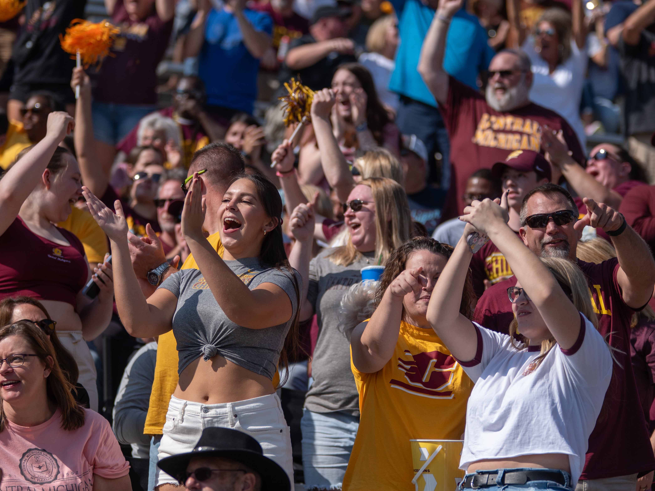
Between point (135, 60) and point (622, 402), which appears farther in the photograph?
point (135, 60)

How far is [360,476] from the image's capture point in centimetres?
822

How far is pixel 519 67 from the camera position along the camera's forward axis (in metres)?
14.6

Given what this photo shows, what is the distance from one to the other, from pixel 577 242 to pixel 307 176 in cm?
431

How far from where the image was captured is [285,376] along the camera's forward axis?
28.4 ft

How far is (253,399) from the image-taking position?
7684 millimetres

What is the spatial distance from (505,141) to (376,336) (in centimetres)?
648

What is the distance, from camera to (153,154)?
15.1m

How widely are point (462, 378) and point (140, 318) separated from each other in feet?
4.51

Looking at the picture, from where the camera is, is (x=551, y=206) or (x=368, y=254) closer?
(x=551, y=206)

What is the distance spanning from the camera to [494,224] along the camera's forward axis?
699cm

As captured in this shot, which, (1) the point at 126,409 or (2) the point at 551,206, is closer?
(2) the point at 551,206

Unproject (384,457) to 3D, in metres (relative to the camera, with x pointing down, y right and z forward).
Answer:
(0.83, 0.22, 8.20)

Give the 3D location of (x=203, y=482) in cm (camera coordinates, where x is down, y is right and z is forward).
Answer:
(76, -40, 673)

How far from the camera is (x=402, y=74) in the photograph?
18209 mm

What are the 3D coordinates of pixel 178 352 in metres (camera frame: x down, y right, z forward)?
(0.42, -0.58, 8.17)

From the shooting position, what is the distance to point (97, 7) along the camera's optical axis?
2361cm

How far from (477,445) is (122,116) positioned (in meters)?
11.0

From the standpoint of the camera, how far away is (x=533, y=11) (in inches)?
870

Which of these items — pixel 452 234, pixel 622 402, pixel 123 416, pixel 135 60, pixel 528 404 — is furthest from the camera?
pixel 135 60

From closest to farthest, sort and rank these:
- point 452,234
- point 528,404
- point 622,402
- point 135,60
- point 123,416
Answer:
point 528,404 → point 622,402 → point 123,416 → point 452,234 → point 135,60

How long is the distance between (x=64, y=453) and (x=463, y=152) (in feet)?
23.8

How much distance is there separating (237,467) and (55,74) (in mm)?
10940
